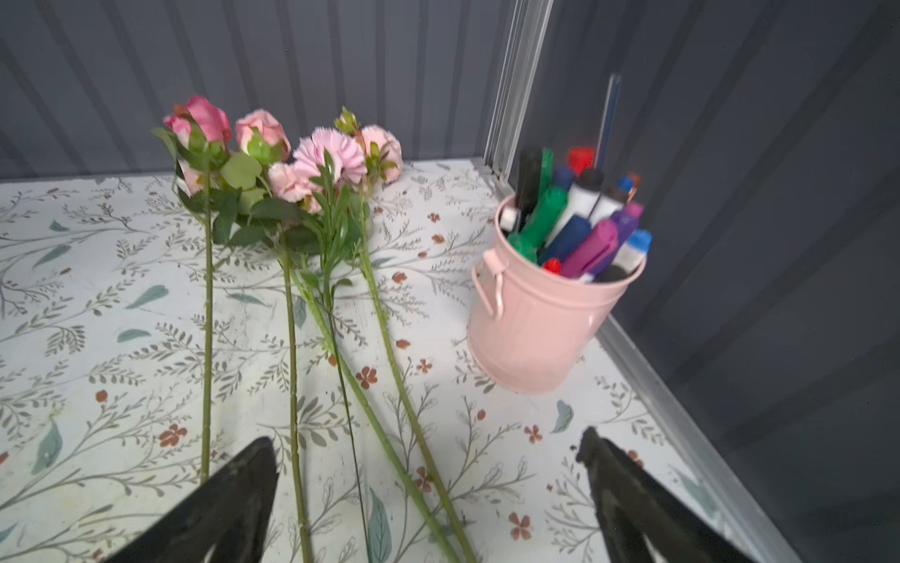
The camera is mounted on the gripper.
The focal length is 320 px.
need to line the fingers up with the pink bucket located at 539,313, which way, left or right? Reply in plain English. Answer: Right, no doubt.
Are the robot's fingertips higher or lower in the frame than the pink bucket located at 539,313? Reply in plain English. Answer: The robot's fingertips are lower in the frame.
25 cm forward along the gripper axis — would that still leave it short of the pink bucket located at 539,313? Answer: Nope
